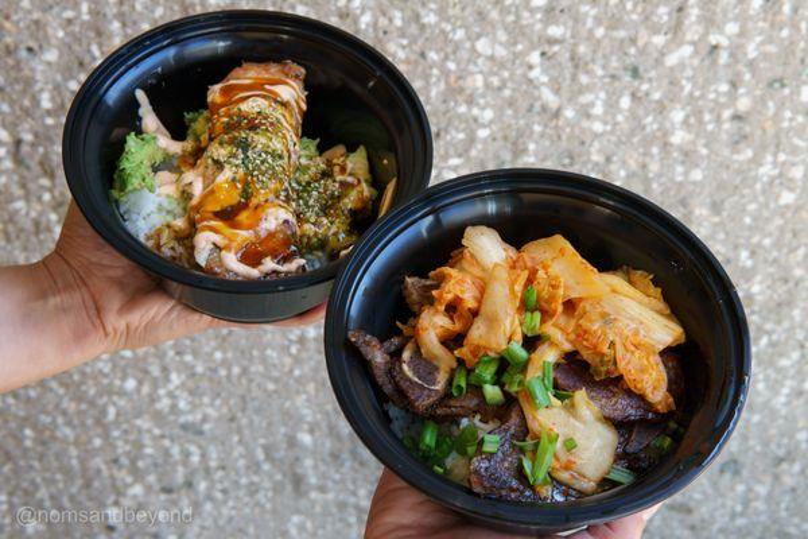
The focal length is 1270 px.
less depth (the bowl rim at pixel (507, 508) vs the black plastic bowl at pixel (599, 243)):
The bowl rim.
less depth (the bowl containing kimchi and beef at pixel (536, 348) vs point (704, 148)):
The bowl containing kimchi and beef at pixel (536, 348).
less depth (point (169, 80) vs the chopped green onion at pixel (544, 457)):
The chopped green onion at pixel (544, 457).
less depth (point (148, 197) vs the grilled beef slice at pixel (412, 387)):
The grilled beef slice at pixel (412, 387).
sensor-to-point (519, 340) distance:
55 cm.
real distance the chopped green onion at pixel (544, 457) to the black plastic bowl at pixel (599, 243):
11 cm.
true distance the bowl rim at pixel (507, 508) to the grilled beef slice at pixel (412, 387):
7 cm.
range the bowl containing kimchi and beef at pixel (536, 348) to point (148, 197):
22 cm.
